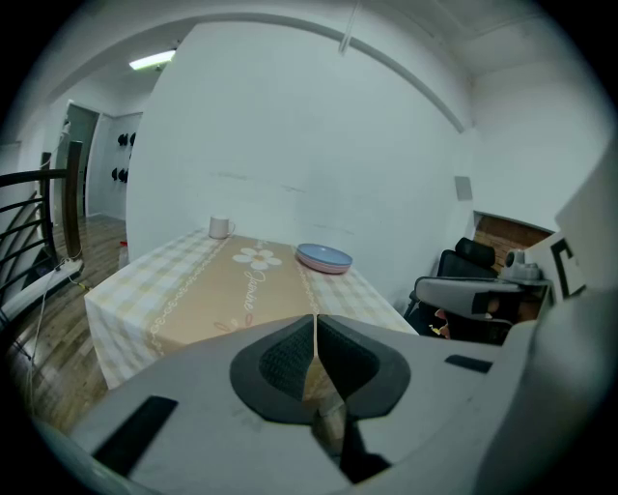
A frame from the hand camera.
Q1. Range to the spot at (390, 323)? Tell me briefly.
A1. Close to 14 inches.

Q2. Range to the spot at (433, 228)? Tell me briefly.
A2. Close to 39 inches.

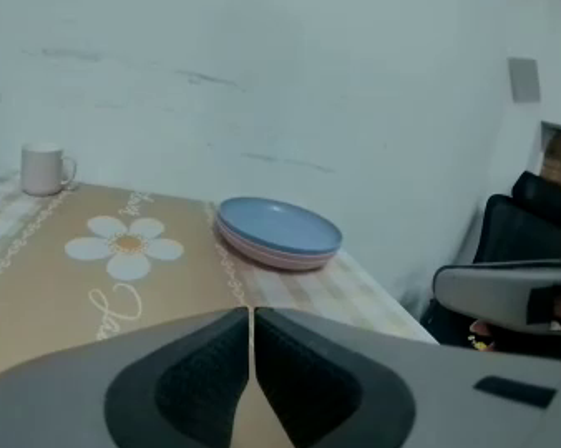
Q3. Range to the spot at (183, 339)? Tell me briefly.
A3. Close to 3 inches.

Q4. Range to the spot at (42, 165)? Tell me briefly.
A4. Close to 13 inches.

